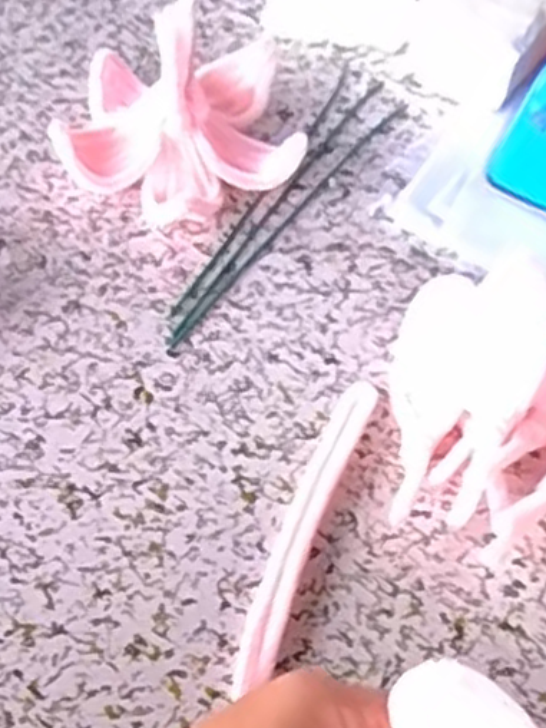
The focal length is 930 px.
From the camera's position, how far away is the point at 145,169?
459mm

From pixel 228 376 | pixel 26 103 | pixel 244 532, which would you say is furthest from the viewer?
pixel 26 103

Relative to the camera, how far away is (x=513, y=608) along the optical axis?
1.151 ft

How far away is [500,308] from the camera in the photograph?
38.4cm

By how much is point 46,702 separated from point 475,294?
0.228 m

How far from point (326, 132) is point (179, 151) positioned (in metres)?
0.082

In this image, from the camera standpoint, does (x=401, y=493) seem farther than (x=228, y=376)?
No

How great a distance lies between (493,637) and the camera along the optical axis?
34.3 cm

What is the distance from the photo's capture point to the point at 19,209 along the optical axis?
0.455 metres

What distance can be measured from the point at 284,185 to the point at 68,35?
0.172 metres

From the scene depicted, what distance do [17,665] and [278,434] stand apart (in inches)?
5.54

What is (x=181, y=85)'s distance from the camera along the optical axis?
43.8cm

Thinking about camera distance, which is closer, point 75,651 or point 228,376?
point 75,651

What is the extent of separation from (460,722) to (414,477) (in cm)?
15.1

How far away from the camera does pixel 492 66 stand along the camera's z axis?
51.0 cm

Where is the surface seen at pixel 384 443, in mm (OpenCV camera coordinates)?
(45, 33, 391)

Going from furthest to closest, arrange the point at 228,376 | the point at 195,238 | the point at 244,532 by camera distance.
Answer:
the point at 195,238 > the point at 228,376 > the point at 244,532

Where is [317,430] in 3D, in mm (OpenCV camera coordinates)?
(18, 28, 391)

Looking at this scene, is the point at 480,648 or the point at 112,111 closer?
the point at 480,648

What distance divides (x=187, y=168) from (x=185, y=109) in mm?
26

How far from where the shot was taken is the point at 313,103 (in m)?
0.509

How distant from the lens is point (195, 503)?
366mm

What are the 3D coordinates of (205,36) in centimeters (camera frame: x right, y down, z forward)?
(-3.9, -17.6, 53.9)
